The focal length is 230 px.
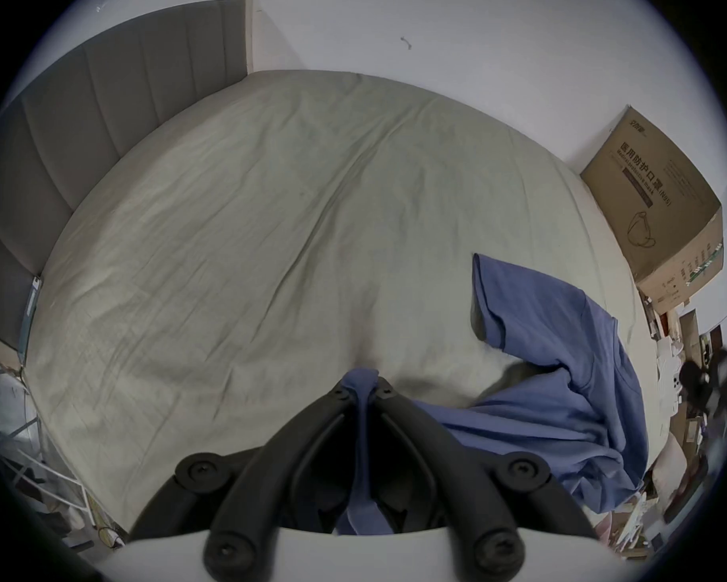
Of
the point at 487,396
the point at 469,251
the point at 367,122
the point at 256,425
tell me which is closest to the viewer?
the point at 256,425

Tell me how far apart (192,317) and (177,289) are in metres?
0.04

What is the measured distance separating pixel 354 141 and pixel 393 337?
28.8 cm

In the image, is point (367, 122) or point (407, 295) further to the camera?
point (367, 122)

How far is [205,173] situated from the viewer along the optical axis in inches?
8.90

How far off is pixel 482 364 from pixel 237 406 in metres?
0.20

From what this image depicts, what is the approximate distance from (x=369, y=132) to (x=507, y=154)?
35.5 cm

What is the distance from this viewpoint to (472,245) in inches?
9.25

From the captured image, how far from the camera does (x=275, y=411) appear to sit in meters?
0.14

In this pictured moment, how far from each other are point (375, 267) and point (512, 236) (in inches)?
8.16

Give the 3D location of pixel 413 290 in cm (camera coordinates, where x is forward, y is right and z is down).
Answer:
(19.6, 4.4, 0.0)

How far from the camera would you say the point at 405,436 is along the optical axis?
0.07 metres

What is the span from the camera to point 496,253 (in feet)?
0.78

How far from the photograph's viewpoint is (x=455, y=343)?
0.18 meters

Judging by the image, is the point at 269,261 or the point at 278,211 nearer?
the point at 269,261

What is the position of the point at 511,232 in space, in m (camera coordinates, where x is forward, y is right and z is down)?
(0.262, 0.204, -0.079)

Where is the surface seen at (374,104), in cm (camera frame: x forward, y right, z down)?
(39.1, 2.6, -41.2)

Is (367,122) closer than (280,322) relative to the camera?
No

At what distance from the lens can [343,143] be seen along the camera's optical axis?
286 mm

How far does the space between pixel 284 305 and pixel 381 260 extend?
0.09 metres

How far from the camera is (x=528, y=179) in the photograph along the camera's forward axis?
370 mm

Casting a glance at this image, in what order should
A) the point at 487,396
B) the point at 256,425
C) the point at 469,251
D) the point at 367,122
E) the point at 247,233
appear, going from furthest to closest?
the point at 367,122
the point at 469,251
the point at 247,233
the point at 487,396
the point at 256,425

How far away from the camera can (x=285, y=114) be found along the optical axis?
31.8 cm
